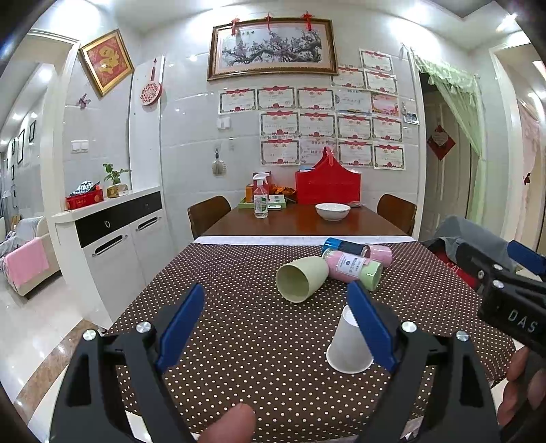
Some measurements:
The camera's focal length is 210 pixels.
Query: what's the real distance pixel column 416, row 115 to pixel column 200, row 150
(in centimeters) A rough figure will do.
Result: About 173 centimeters
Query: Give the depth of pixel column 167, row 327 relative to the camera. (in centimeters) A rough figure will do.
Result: About 7 centimeters
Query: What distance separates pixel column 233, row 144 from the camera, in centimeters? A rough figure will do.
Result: About 141 centimeters
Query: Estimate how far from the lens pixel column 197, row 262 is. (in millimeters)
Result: About 572 millimeters
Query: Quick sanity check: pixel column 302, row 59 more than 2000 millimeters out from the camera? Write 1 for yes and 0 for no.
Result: 0
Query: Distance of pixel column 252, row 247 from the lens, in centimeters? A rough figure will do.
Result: About 67 centimeters
